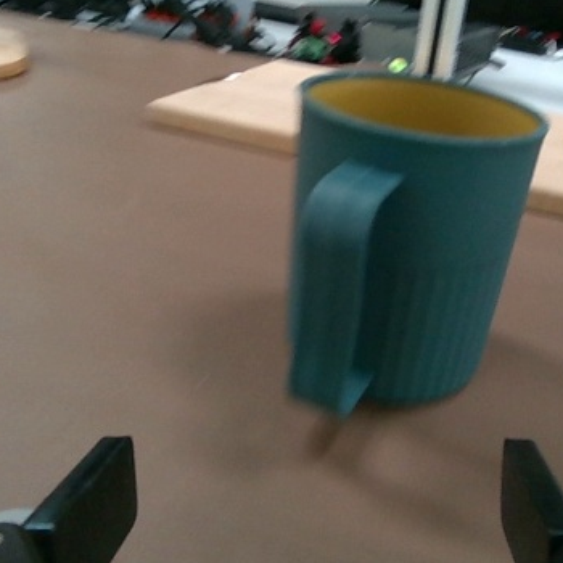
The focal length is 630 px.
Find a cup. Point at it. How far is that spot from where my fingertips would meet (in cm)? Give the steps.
Where the fingertips would meet: at (318, 474), depth ≈ 16.4 cm
Cup: at (414, 166), depth ≈ 16.9 cm
Ahead = object depth - fingertip depth = 16.9 - 16.4 = 0.5 cm
Right of the fingertips ≈ 2.6 cm
Down from the fingertips ≈ -8.2 cm
Straight-line distance = sqrt(ahead^2 + right^2 + down^2) = sqrt(0.5^2 + 2.6^2 + (-8.2)^2) = 8.6 cm
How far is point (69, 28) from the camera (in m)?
0.78
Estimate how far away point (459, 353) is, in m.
0.21
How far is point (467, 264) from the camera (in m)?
0.19
